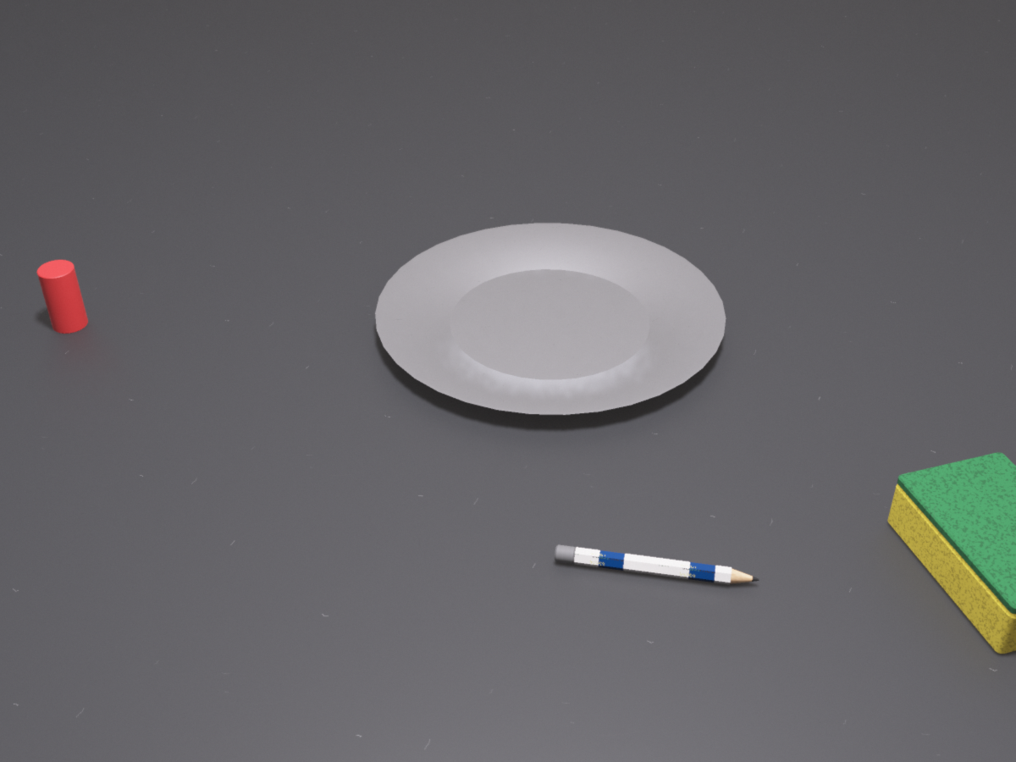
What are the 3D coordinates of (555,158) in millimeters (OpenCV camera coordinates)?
(46, -214, 1141)

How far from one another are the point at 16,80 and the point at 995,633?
3.760 ft

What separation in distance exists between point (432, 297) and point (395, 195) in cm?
19.5

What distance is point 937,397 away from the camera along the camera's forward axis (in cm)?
83.2

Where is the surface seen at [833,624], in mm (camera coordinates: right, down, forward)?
(183, 137, 664)

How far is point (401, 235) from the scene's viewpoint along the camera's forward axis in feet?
3.355

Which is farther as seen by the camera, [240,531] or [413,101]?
[413,101]

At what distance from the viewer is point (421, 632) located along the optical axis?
0.661m

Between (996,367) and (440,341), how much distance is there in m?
0.406

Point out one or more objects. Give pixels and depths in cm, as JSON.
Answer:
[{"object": "cylinder", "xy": [63, 296], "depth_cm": 88.6}]

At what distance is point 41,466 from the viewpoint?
779 mm

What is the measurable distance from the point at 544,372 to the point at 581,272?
0.143m

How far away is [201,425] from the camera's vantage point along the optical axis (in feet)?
2.667

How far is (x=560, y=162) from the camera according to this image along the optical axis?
1134mm

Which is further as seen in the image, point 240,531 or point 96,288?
point 96,288

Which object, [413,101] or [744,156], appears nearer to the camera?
[744,156]

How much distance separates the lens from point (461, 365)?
85.3 cm

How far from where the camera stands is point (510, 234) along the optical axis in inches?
39.14
